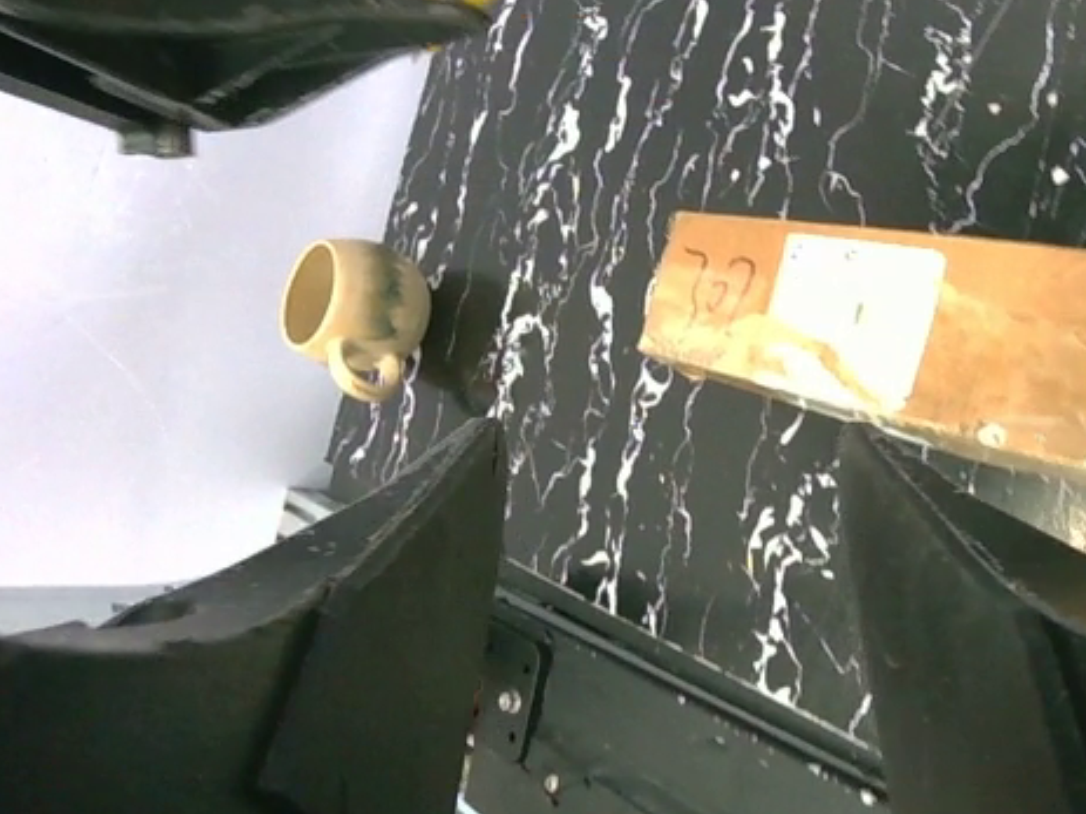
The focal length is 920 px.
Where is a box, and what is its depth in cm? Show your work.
Position in the image: (995, 350)
Edges: (918, 438), (958, 238)
Size in the image = √((958 − 918)² + (438 − 238)²) = 204 px
Physical size ≈ 7.4 cm
Depth = focal length × physical size ÷ size in the image = 920 × 7.4 ÷ 204 = 33.4 cm
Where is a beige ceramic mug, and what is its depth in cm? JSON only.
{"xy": [355, 313], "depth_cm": 66.1}
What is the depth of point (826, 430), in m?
0.445
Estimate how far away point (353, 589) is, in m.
0.082
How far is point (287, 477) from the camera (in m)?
0.842
